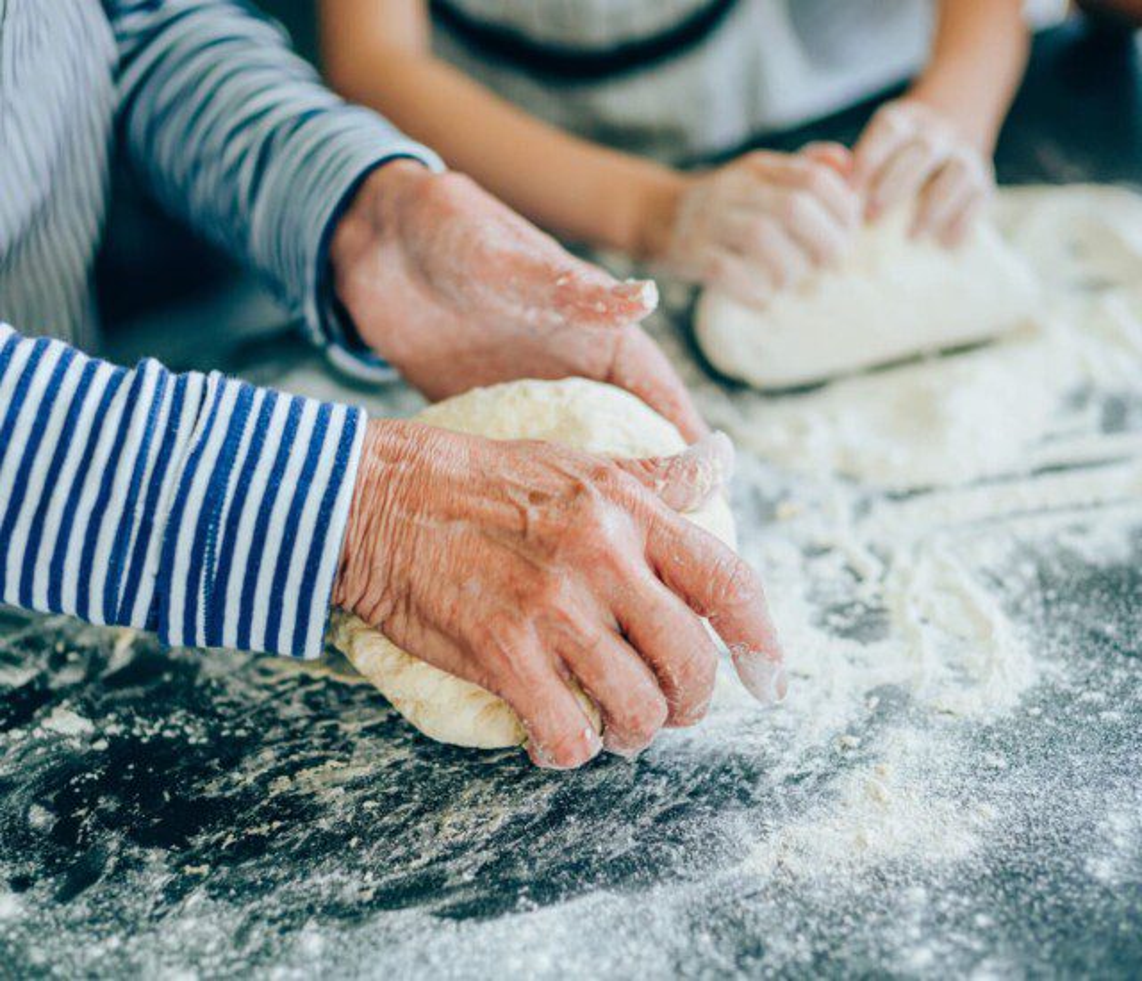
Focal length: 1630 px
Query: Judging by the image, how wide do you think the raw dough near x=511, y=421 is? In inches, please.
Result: 5.7
